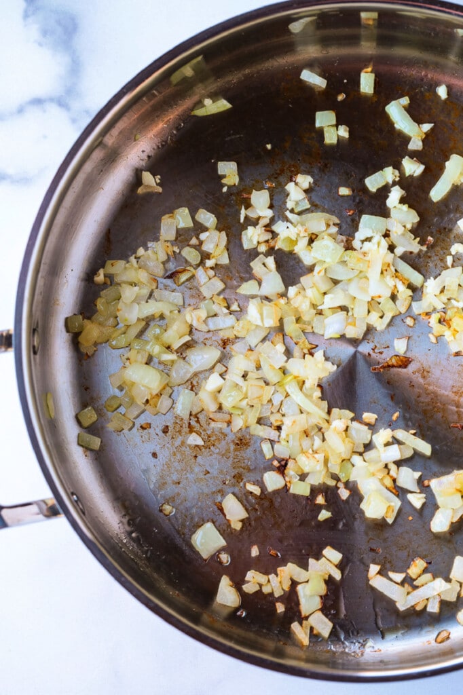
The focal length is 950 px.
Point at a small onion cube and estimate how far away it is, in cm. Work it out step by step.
Position in the image: (423, 594)
Endpoints: (397, 607), (447, 581)
Span in pixels = sqrt((447 - 397)^2 + (607 - 581)^2) = 56 px
True span: about 2.4 cm
Distance = focal length * true span / span in pixels = 950 * 2.4 / 56 = 40.7 cm
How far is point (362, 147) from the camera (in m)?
0.417
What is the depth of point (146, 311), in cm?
40.8
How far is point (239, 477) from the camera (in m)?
0.410
